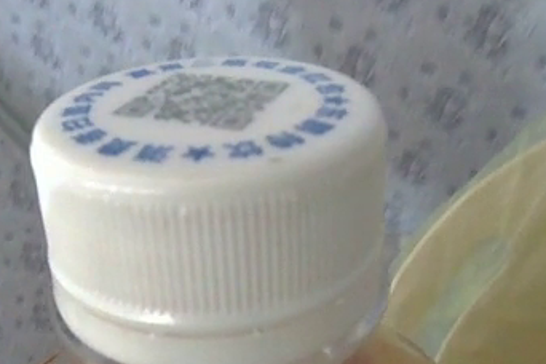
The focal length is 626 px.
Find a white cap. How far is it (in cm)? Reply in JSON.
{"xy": [206, 195], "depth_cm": 6.0}
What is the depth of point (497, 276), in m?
0.311
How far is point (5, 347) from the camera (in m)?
0.840
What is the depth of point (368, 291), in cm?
7.3
